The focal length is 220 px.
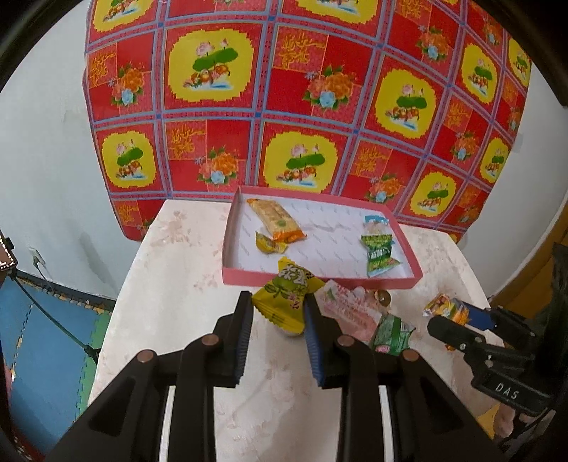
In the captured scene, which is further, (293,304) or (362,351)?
(293,304)

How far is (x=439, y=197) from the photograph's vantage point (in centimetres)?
35.9

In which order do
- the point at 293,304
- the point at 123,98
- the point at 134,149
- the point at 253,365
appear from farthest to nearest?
the point at 134,149 → the point at 123,98 → the point at 253,365 → the point at 293,304

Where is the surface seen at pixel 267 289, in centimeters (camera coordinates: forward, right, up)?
(11.4, -0.4, -2.5)

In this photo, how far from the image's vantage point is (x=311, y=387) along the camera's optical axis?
179mm

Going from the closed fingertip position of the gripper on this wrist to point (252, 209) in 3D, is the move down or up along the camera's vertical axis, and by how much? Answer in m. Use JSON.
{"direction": "up", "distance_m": 0.088}

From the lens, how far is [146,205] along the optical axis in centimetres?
36.1

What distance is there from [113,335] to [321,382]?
0.228 metres

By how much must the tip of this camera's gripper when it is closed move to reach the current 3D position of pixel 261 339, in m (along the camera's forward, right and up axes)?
(0.080, -0.013, -0.068)

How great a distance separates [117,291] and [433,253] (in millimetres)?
906

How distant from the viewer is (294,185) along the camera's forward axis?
0.356 m

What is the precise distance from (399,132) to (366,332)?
0.999 ft

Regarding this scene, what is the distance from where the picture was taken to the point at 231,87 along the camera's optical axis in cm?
23.5

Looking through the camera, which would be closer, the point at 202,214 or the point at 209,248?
the point at 209,248

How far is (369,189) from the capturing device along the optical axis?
1.186ft

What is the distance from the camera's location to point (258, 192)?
1.174 ft

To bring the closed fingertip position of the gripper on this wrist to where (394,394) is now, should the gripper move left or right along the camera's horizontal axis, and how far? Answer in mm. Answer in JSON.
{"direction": "right", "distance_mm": 43}

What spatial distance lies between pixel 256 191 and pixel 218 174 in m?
0.069

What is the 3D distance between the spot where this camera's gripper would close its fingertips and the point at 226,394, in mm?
122

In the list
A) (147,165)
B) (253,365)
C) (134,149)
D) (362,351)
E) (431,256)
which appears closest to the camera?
(362,351)

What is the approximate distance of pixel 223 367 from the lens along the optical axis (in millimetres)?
67

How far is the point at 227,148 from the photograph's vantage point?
30.1 cm

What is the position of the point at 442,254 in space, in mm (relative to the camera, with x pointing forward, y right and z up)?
(350, 347, -26)

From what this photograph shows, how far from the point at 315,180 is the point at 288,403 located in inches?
12.66

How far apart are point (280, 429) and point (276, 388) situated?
0.141 feet

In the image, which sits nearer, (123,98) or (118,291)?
(123,98)

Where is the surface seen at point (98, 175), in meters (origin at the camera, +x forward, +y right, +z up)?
(0.307, -0.346, 0.131)
